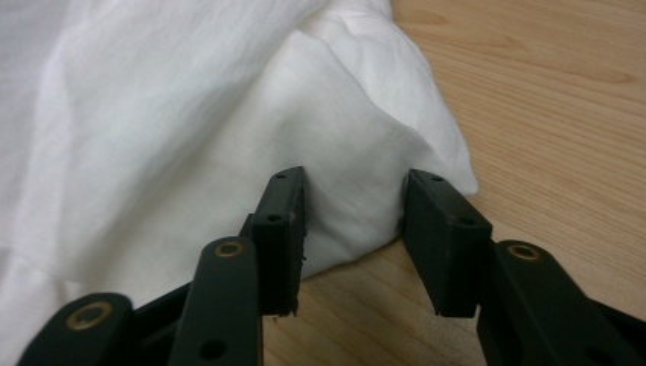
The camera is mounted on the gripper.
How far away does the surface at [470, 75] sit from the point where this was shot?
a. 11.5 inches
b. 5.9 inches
b
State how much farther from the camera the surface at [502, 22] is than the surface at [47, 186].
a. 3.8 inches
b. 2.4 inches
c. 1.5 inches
b
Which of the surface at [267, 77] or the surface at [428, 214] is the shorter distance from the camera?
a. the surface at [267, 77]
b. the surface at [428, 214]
b
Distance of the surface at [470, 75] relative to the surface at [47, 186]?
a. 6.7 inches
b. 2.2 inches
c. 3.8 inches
a
